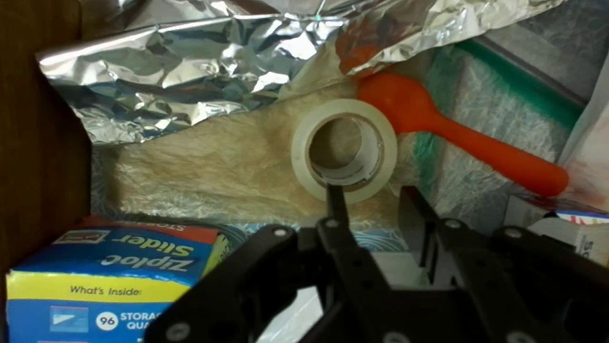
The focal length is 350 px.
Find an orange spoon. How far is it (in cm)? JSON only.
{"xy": [476, 142], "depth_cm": 23.7}
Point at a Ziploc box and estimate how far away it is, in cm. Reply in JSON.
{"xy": [110, 281], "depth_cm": 17.8}
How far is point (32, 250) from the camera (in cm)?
18.8
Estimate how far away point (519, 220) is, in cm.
23.1
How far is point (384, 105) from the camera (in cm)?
22.6
